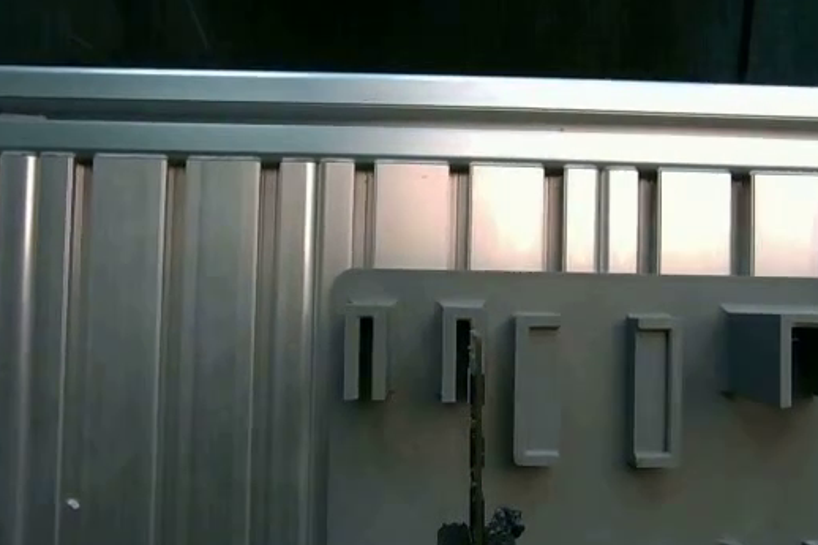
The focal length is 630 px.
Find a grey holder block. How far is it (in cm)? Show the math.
Location: (652, 332)
Endpoints: (654, 315), (654, 468)
Size in the image = 468 - 315 = 153 px
Real size: about 5.9 cm
Distance from the camera = focal length * real size / size in the image = 630 * 5.9 / 153 = 24.3 cm
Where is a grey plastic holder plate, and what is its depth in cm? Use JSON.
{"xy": [747, 474], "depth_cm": 25.2}
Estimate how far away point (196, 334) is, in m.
0.26
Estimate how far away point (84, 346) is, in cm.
25.8
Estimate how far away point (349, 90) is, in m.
0.26
